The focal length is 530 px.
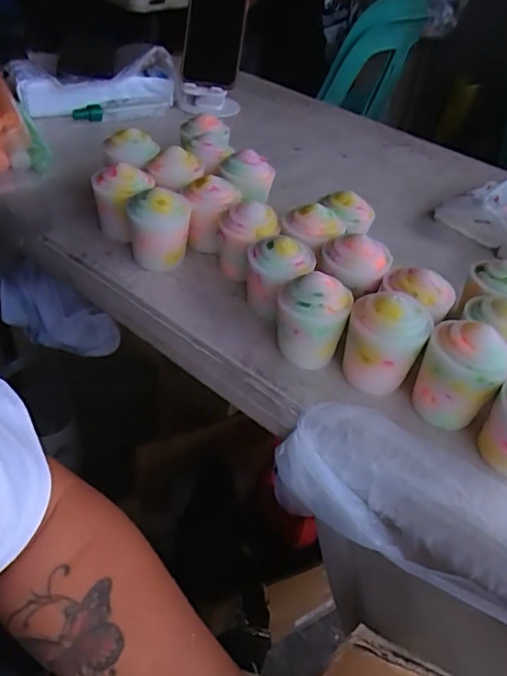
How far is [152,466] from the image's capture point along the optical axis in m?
0.854

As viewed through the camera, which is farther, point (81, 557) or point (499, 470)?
point (499, 470)

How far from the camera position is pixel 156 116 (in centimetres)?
78.4

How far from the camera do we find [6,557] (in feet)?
0.955

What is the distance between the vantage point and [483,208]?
0.599 metres

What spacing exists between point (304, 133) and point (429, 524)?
621mm

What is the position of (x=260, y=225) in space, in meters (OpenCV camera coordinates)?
(0.006, -0.099, 0.466)

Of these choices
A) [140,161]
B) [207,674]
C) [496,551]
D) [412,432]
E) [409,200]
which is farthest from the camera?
[409,200]

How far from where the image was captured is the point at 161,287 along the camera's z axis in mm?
492

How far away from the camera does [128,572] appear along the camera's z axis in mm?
321

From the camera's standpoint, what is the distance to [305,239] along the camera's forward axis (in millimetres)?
463

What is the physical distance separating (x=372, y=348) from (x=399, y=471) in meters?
0.087

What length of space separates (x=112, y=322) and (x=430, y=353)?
673 mm

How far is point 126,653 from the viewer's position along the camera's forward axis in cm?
29.7

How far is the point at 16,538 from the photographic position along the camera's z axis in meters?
0.290

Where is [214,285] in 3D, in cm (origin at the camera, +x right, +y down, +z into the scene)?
(-3.7, -5.0, 50.2)

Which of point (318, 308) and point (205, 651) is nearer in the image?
point (205, 651)

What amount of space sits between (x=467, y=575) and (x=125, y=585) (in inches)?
8.90

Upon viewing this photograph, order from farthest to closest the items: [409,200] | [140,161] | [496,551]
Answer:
[409,200], [140,161], [496,551]

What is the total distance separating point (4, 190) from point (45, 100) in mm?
211

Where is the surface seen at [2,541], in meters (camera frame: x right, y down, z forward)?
(-0.133, 0.107, 0.280)

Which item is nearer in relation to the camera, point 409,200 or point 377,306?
point 377,306

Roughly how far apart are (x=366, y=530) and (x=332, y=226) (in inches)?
10.09
